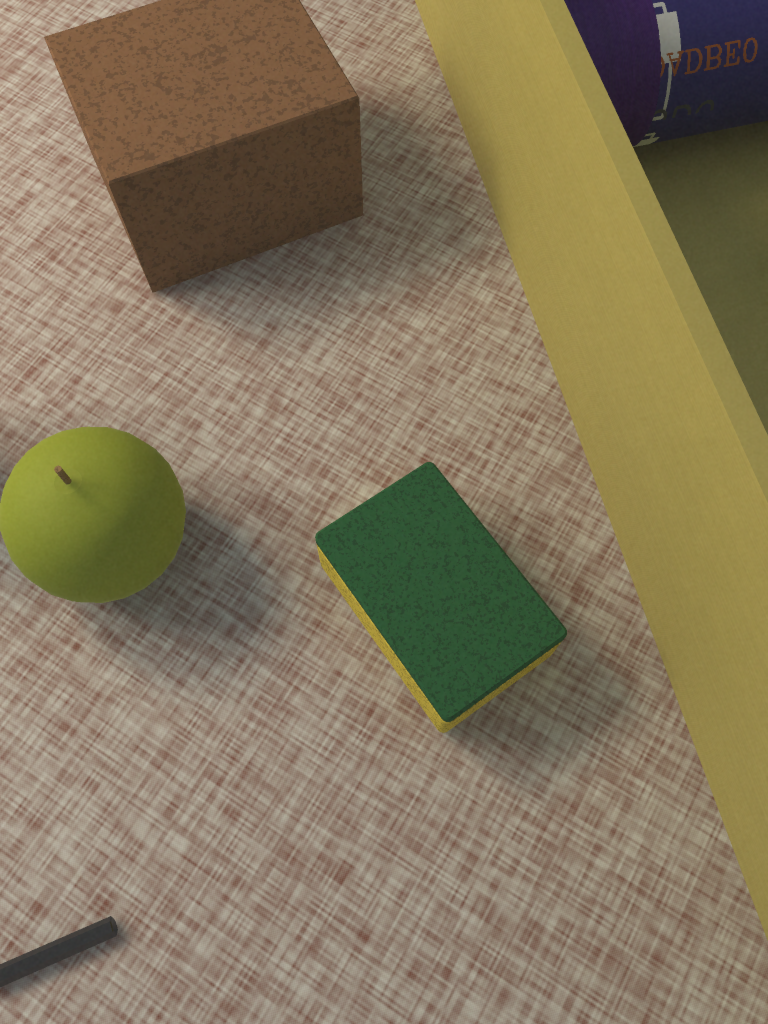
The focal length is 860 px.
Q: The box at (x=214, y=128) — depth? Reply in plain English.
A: The box at (x=214, y=128) is at a depth of 14.0 inches.
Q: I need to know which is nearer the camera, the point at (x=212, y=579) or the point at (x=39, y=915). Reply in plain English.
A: Weighing the point at (x=212, y=579) against the point at (x=39, y=915) for camera distance, the nearer is the point at (x=39, y=915).
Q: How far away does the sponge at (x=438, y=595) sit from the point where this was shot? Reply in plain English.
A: Along the camera's viewing axis, the sponge at (x=438, y=595) is 12.6 inches out.
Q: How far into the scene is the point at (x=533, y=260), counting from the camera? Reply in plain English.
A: The image puts the point at (x=533, y=260) at a depth of 15.3 inches.
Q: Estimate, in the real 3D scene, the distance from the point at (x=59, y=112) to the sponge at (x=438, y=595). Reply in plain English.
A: The distance of the point at (x=59, y=112) from the sponge at (x=438, y=595) is about 13.2 inches.
